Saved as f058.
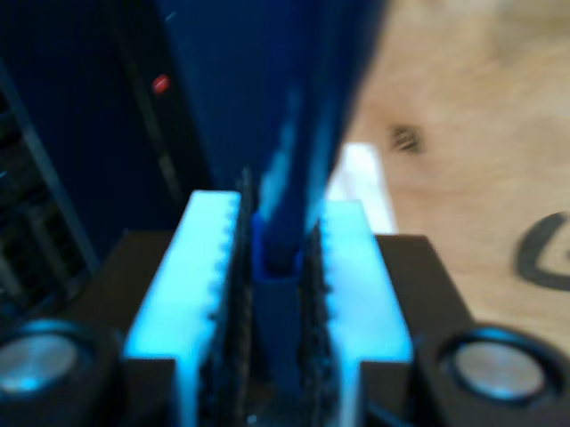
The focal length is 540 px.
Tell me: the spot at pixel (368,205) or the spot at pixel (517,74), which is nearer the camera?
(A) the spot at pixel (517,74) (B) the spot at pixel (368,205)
A
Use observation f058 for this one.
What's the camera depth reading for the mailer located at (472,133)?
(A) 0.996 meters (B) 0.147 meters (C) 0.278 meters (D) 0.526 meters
C
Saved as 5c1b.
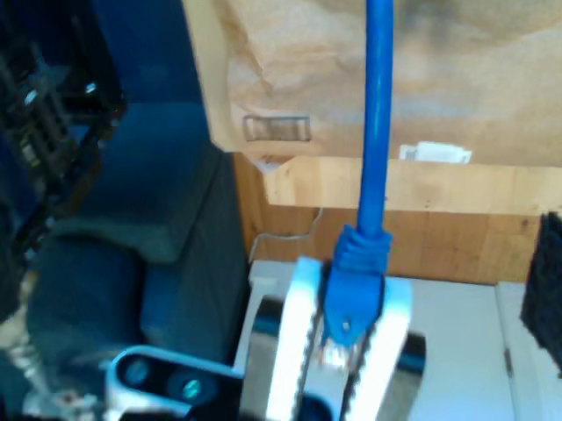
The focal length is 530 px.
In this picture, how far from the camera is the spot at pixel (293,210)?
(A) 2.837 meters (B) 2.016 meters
B
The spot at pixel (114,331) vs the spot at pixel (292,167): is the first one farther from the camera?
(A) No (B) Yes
B
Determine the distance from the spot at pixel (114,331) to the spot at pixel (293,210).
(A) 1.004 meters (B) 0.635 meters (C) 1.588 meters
A
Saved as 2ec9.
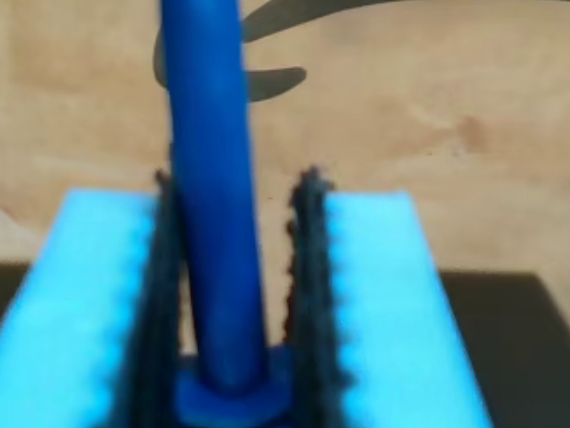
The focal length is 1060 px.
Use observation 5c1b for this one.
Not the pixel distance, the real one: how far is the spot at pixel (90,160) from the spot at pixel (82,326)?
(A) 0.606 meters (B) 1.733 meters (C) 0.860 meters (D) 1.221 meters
A
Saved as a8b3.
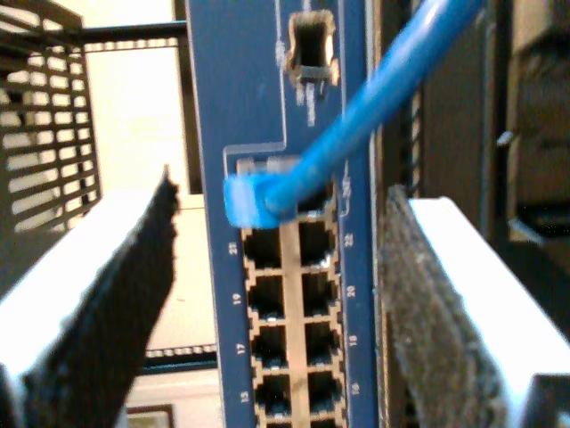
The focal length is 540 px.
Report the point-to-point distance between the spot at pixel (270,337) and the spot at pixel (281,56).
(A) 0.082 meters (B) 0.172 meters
A
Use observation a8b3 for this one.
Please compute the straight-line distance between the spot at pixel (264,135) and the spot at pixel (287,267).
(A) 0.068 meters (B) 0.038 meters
B
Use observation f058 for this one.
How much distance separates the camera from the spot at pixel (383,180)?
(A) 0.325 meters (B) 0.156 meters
A
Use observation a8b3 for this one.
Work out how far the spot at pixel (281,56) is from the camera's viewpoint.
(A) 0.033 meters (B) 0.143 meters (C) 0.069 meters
B
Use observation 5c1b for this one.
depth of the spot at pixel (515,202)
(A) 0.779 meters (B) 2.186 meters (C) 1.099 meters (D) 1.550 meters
A
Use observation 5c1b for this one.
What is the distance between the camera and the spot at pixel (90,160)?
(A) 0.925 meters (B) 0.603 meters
B
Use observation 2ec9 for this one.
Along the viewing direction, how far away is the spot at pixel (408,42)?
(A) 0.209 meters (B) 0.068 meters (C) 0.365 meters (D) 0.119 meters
C
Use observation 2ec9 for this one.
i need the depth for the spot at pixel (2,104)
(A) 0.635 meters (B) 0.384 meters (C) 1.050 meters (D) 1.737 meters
B
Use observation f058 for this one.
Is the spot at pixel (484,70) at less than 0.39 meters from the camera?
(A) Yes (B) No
A
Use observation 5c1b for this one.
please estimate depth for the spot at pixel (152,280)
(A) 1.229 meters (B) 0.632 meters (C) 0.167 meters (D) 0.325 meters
A
